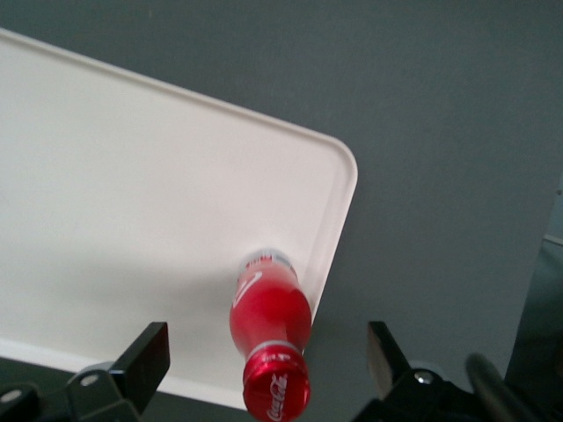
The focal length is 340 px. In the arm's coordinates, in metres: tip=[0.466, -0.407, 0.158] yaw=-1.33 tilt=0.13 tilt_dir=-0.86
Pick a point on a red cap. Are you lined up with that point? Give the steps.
Red cap: at (276, 377)
Spot straight below the gripper: (259, 285)
Gap right in the picture ≈ 0.004 m
Gap up in the picture ≈ -0.021 m
Picture right, in the arm's axes = (cos(yaw), sin(yaw)) = (cos(-1.33), sin(-1.33)) = (0.238, -0.971)
Picture up, in the arm's axes = (-sin(yaw), cos(yaw)) = (0.971, 0.238)
Move = gap right × picture right + gap up × picture up = 0.004 × (0.238, -0.971) + (-0.021) × (0.971, 0.238) = (-0.019, -0.009) m
Target = tip + move = (0.466, -0.407) + (-0.019, -0.009) = (0.447, -0.416) m
Length of the move = √((-0.019)² + (-0.009)²) = 0.021 m
Lined up (within 0.02 m)? 0.021 ≥ 0.02, so no
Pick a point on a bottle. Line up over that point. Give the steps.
Bottle: at (270, 311)
Spot straight below the gripper: (259, 285)
Gap right in the picture ≈ 0.005 m
Gap up in the picture ≈ -0.009 m
Picture right, in the arm's axes = (cos(yaw), sin(yaw)) = (cos(-1.33), sin(-1.33)) = (0.238, -0.971)
Picture up, in the arm's axes = (-sin(yaw), cos(yaw)) = (0.971, 0.238)
Move = gap right × picture right + gap up × picture up = 0.005 × (0.238, -0.971) + (-0.009) × (0.971, 0.238) = (-0.008, -0.007) m
Target = tip + move = (0.466, -0.407) + (-0.008, -0.007) = (0.458, -0.414) m
Length of the move = √((-0.008)² + (-0.007)²) = 0.011 m
Already lined up (within 0.02 m)? 0.011 < 0.02, so yes
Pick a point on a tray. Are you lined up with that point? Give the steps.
Tray: at (143, 184)
Spot straight below the gripper: (259, 285)
Gap right in the picture ≈ -0.096 m
Gap up in the picture ≈ 0.069 m
Picture right, in the arm's axes = (cos(yaw), sin(yaw)) = (cos(-1.33), sin(-1.33)) = (0.238, -0.971)
Picture up, in the arm's axes = (-sin(yaw), cos(yaw)) = (0.971, 0.238)
Move = gap right × picture right + gap up × picture up = -0.096 × (0.238, -0.971) + 0.069 × (0.971, 0.238) = (0.044, 0.110) m
Target = tip + move = (0.466, -0.407) + (0.044, 0.110) = (0.510, -0.297) m
Length of the move = √(0.044² + 0.110²) = 0.118 m
Lined up (within 0.02 m)? 0.118 ≥ 0.02, so no
